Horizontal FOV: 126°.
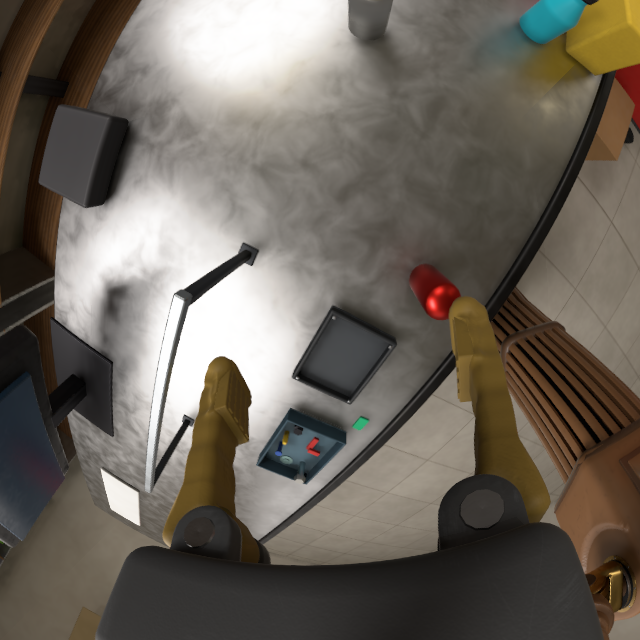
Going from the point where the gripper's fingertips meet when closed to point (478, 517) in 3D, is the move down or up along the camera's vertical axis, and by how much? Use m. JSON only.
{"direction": "down", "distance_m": 0.022}

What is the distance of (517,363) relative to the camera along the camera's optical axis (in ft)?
2.365

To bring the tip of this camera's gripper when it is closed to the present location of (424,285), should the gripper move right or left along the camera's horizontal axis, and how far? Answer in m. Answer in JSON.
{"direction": "right", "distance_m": 0.134}

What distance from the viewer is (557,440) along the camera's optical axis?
0.490 metres

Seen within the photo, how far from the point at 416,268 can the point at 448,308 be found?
111mm

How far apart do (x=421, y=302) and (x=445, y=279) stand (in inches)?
1.83

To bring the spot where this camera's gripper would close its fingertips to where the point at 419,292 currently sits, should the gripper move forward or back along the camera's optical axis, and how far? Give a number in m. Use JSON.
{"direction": "forward", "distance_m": 0.259}

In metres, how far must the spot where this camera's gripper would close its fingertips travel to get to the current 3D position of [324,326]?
0.348

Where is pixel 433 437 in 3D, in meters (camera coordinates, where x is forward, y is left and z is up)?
(1.897, -0.828, -0.857)

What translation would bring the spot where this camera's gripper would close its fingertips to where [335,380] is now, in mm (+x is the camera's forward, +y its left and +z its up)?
(414, -19, -100)

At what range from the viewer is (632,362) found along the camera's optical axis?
1490 millimetres

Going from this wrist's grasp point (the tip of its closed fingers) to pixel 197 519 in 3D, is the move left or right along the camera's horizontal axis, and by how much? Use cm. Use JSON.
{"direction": "left", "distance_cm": 4.1}

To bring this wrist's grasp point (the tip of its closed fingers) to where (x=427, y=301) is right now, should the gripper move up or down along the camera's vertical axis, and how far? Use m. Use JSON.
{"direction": "up", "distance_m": 0.040}

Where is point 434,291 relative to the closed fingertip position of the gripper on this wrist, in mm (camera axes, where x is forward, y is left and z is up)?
(223, -138, 53)

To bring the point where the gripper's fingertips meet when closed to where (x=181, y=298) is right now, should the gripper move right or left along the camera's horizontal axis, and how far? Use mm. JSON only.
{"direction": "left", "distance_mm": 144}

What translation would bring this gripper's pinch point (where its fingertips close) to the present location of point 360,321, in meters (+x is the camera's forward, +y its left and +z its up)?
(0.352, -0.058, 0.013)

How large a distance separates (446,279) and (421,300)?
46 mm

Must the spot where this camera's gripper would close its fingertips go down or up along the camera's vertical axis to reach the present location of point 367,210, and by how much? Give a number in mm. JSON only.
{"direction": "up", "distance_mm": 184}

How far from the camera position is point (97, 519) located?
227.7cm

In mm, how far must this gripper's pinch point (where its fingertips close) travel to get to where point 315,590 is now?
108
